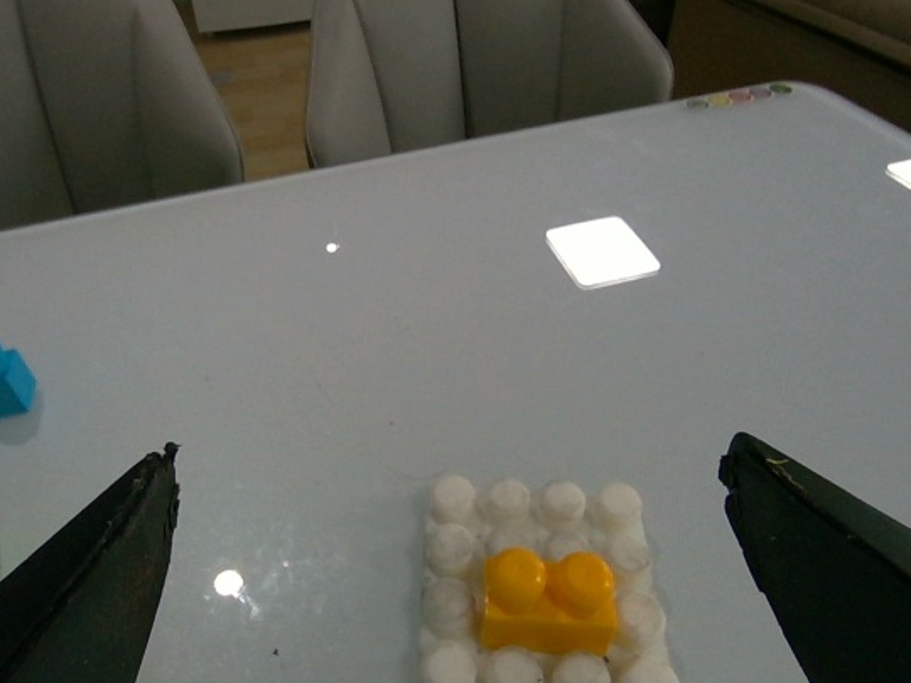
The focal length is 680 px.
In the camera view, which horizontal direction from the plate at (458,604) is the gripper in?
left

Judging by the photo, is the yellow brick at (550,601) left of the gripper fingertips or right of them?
right

